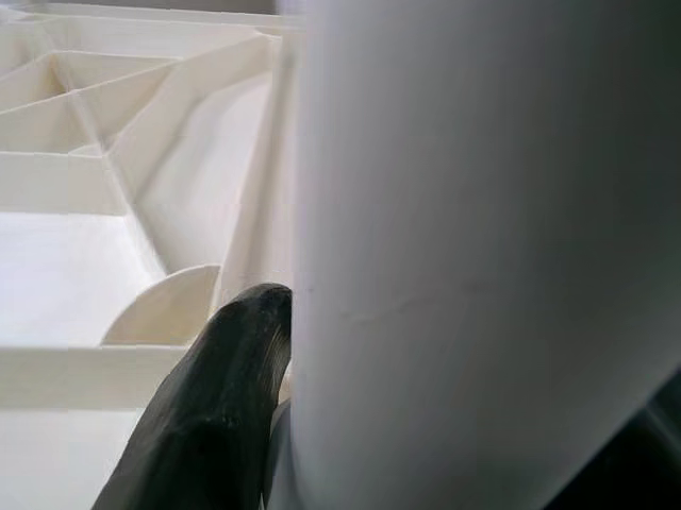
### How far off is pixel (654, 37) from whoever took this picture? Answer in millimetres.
63 mm

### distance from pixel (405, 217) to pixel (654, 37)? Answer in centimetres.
4 cm

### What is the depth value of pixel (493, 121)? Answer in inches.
3 in

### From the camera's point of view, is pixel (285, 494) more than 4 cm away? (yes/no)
yes

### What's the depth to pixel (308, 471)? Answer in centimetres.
7 cm

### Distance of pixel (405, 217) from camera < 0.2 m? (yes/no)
yes

